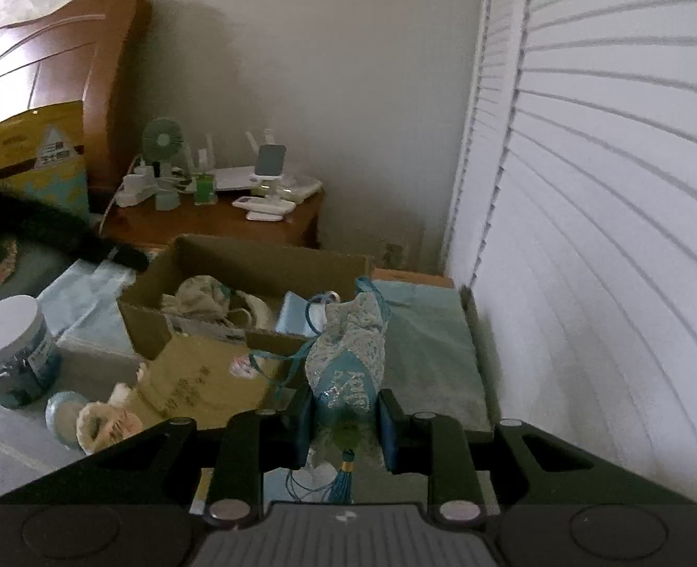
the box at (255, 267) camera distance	42.3cm.
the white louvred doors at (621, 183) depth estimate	18.1cm.
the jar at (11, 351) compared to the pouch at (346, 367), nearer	The pouch.
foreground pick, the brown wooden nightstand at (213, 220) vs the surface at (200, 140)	The brown wooden nightstand at (213, 220).
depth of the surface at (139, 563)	3.7cm.
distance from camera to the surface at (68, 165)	73.2cm.
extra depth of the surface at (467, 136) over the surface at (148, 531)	78.5cm.
